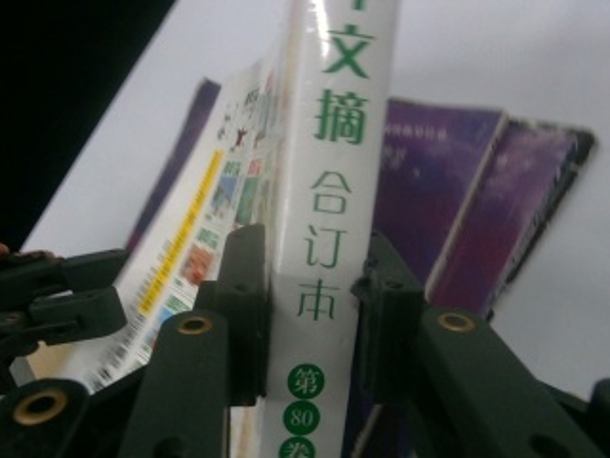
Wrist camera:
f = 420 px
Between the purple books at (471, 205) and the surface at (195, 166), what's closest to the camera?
purple books at (471, 205)
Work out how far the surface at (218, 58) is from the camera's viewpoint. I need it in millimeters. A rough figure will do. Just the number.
349
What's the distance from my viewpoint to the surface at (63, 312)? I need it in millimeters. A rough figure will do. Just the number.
185
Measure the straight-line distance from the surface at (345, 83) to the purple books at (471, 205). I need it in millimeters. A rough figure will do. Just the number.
105
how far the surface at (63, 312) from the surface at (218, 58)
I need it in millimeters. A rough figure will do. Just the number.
251
